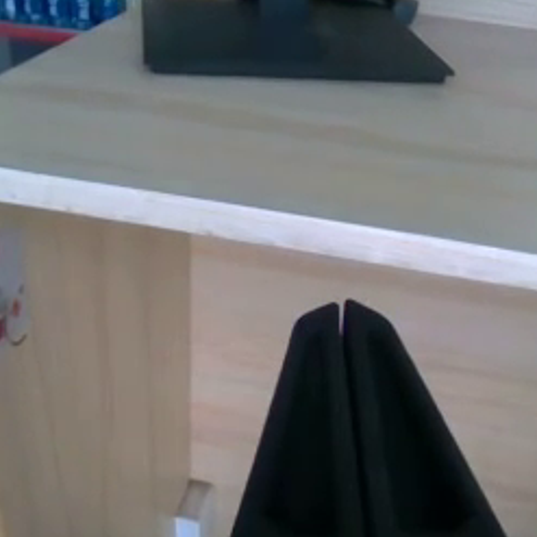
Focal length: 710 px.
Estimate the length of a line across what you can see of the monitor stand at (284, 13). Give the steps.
Real span ≈ 21.9 cm
Edges: (142, 10), (394, 17)
Span in pixels = √((394 - 142)² + (17 - 10)²) = 252 px
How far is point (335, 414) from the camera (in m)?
0.089
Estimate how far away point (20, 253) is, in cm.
47.5
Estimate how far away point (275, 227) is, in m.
0.288
